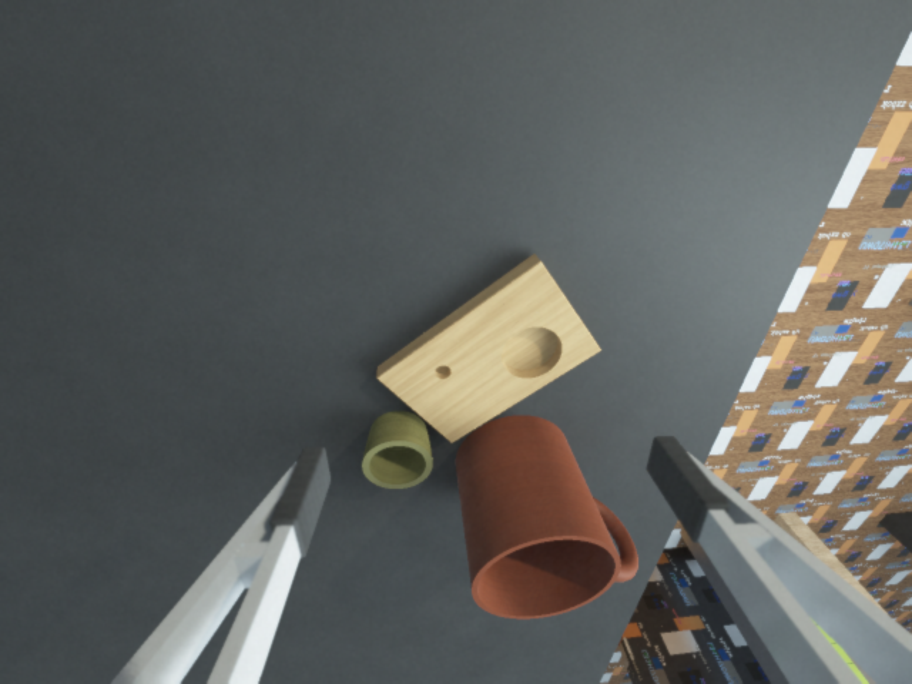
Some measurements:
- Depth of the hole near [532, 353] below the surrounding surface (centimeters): 0.8
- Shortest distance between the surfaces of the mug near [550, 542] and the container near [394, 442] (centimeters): 2.1
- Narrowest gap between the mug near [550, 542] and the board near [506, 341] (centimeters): 0.9
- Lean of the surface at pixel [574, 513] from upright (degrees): 0
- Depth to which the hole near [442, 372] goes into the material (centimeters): 0.5
